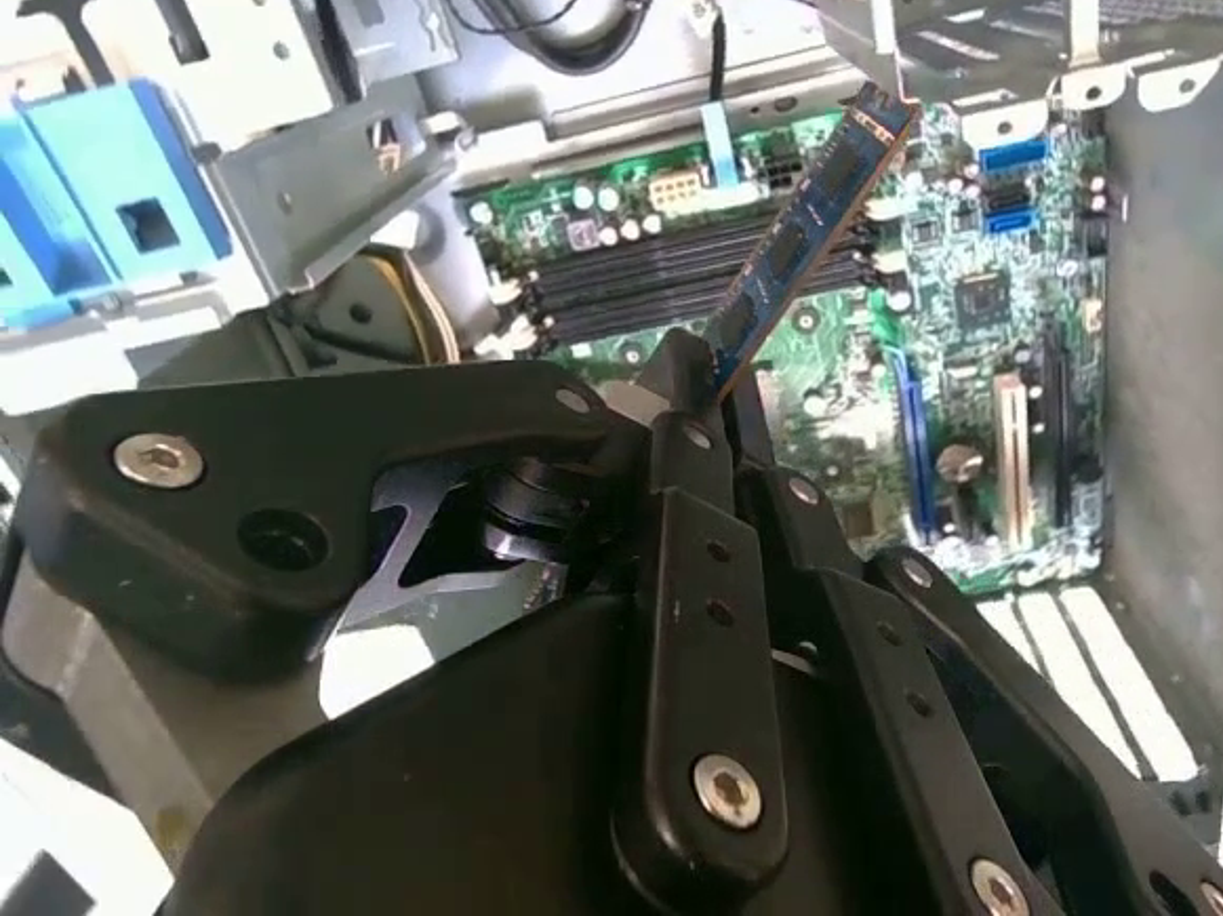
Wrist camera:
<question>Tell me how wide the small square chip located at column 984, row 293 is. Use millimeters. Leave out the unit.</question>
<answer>21</answer>
